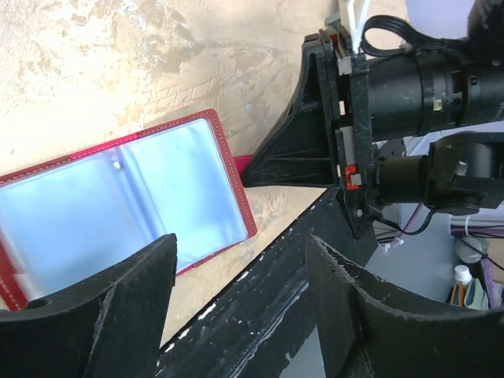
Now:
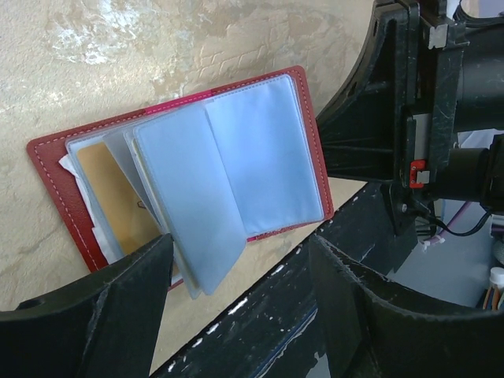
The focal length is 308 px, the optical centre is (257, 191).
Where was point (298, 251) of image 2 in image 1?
[261, 258]
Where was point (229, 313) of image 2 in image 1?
[199, 319]
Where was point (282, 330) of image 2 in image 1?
[252, 333]
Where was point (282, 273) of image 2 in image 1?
[247, 279]
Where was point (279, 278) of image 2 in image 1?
[245, 284]
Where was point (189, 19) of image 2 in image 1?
[145, 60]
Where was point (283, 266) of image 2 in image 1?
[247, 272]
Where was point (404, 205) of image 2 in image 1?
[359, 210]
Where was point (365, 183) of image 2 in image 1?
[319, 192]
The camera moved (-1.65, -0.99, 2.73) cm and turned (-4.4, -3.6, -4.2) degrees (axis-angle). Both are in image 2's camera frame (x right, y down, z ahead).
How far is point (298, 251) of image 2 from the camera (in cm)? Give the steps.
Same point in image 1: (261, 258)
Lens distortion: small
Without the rotation = (261, 258) rotated by (4.4, 3.6, 4.2) degrees = (276, 235)
Parallax in x = 276 - 298 = -22 px
Pixels from centre = 276 - 257 = 19 px
Depth = (focal length * move right - pixels from centre * move ahead) / parallax = (308 * (-1.65) - 19 * 2.73) / (-22) = (-508.2 - 51.87) / (-22) = -560.07 / (-22) = 25.5 cm
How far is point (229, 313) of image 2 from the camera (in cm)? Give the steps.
Same point in image 1: (199, 319)
Lens distortion: small
Without the rotation = (199, 319) rotated by (4.4, 3.6, 4.2) degrees = (212, 287)
Parallax in y = 287 - 313 = -26 px
Pixels from centre = 287 - 191 = 96 px
Depth = (focal length * move down - pixels from centre * move ahead) / parallax = (308 * (-0.99) - 96 * 2.73) / (-26) = (-304.92 - 262.08) / (-26) = -567 / (-26) = 21.8 cm
